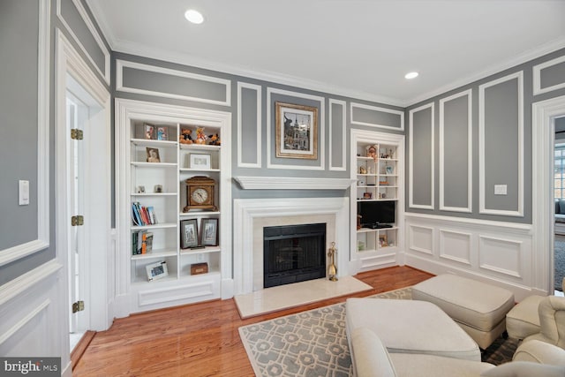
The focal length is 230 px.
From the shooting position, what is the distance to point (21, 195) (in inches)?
42.1

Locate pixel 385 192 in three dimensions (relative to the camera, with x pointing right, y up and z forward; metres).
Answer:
(1.81, -0.06, 4.01)

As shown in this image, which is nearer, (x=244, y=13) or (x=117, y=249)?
(x=244, y=13)

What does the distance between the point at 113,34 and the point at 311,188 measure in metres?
2.64

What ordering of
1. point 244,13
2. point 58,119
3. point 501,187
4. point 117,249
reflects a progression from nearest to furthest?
1. point 58,119
2. point 244,13
3. point 117,249
4. point 501,187

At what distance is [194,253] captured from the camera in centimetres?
267

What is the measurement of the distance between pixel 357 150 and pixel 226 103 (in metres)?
2.19

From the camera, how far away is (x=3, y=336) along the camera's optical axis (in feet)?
3.10

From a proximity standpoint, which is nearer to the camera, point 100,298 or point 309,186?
point 100,298

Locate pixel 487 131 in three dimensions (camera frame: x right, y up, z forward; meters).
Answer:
(2.61, 0.72, 2.89)

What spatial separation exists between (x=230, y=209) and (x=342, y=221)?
1649mm

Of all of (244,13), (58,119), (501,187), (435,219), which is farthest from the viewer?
(435,219)

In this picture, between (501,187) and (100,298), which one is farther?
(501,187)

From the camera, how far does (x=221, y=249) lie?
106 inches

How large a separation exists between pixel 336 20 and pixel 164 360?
3148 millimetres

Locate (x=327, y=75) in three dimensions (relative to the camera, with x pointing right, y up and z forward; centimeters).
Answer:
(59, 148, 299)

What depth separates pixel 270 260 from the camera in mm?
3006

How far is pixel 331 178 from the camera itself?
322 centimetres

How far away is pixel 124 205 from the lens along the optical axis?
7.59 feet

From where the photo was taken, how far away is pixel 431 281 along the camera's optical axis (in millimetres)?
2260

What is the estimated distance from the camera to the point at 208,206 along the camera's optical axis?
2.71 meters

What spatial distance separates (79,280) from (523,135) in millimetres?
4783

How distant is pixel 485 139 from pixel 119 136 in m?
4.28
